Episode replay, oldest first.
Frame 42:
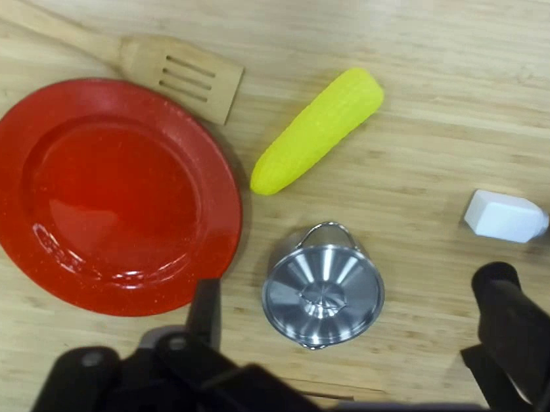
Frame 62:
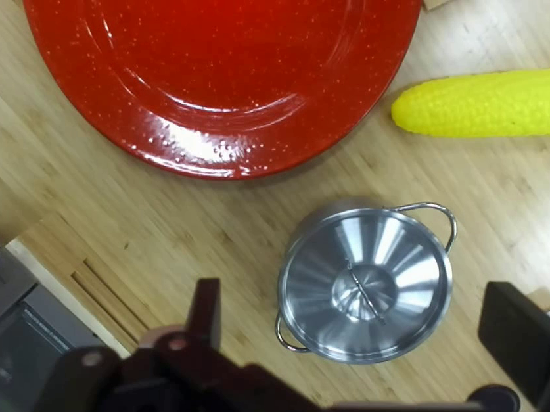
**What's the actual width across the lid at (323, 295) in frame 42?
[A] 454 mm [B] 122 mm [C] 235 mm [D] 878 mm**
B

